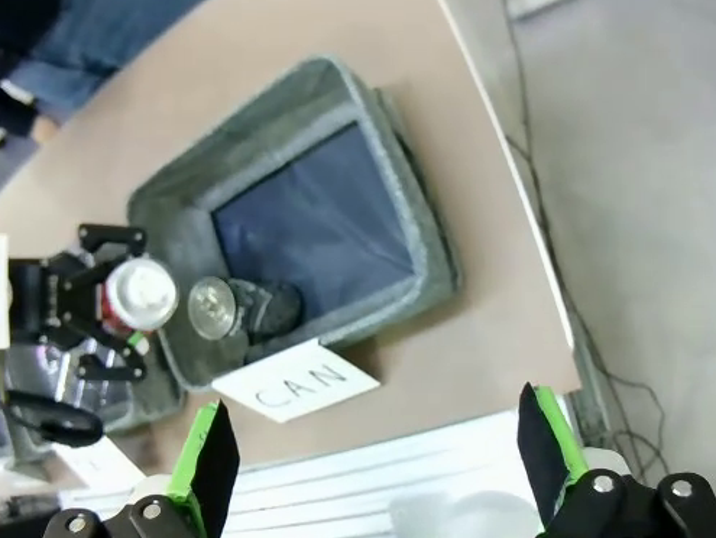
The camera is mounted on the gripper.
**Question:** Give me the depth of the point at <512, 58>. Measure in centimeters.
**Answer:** Around 125.0 cm.

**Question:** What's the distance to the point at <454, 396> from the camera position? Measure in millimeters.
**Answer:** About 450 mm.

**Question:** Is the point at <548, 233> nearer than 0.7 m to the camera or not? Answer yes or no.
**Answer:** no

